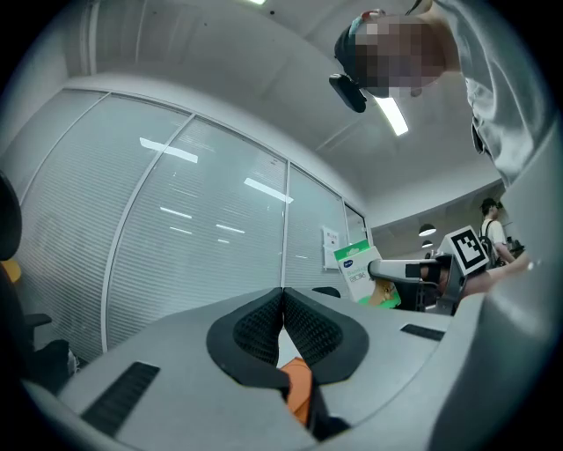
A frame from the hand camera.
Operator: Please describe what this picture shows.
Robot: A wide-angle view from a gripper shows its dark jaws in an indoor room with glass partitions, a person leaning in at the upper right, and a second gripping device holding a green and white package.
Operator: Camera-to-spot at (224, 191) range? Answer in inches. Number only.
Robot: 38.4
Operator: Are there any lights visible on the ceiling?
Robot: Yes, there are.
Operator: How far back from the lens is the spot at (313, 266)? Answer in inches. Number only.
Robot: 50.5
Operator: Which one is farther, camera-wise: the bandage box seen at (355, 271) or the spot at (223, 173)?
Robot: spot at (223, 173)
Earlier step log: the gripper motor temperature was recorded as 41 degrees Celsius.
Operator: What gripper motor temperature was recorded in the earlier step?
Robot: 41 degrees Celsius
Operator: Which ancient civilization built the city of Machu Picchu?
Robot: The Inca civilization
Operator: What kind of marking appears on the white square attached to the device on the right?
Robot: A black-and-white fiducial marker pattern
